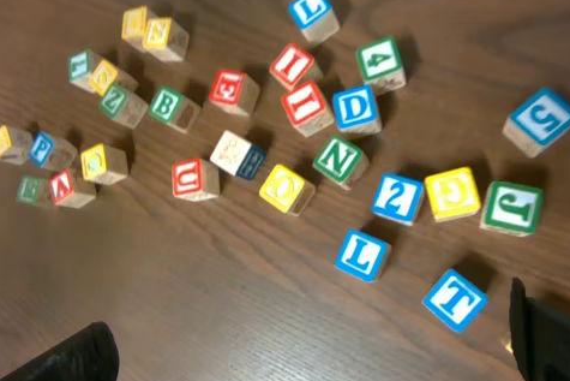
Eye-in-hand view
Question: If objects in the photo were listed from top to bottom, which of the yellow block @ 453,190 or the blue-lettered cube @ 365,251 would come later?
A) the blue-lettered cube B) the yellow block
Answer: A)

Question: Were the wrist camera rolled upside down about its lens axis, would the yellow block @ 453,190 show up to the right or left of the blue-lettered cube @ 365,251?
A) right B) left
Answer: B)

Question: Which side of the image is free of the yellow block @ 453,190, right or left?
A) right B) left
Answer: B)

